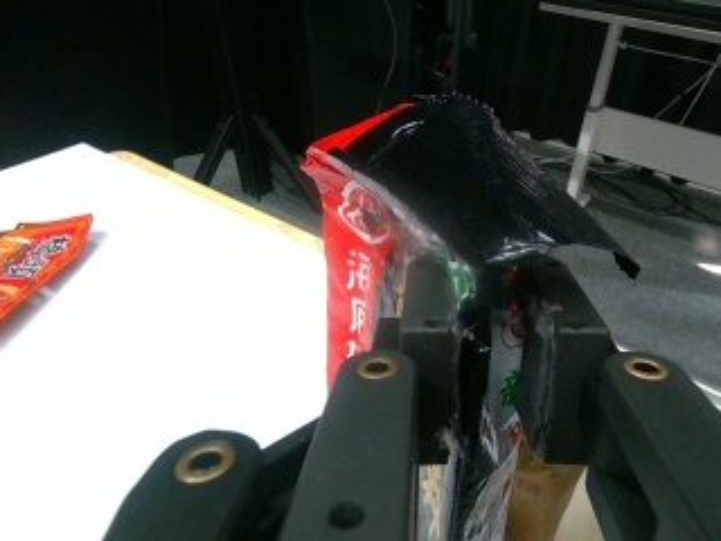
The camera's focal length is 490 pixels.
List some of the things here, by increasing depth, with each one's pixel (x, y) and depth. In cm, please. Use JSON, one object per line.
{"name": "red snack package", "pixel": [359, 231], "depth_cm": 14.6}
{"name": "black tripod", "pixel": [242, 127], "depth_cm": 157.6}

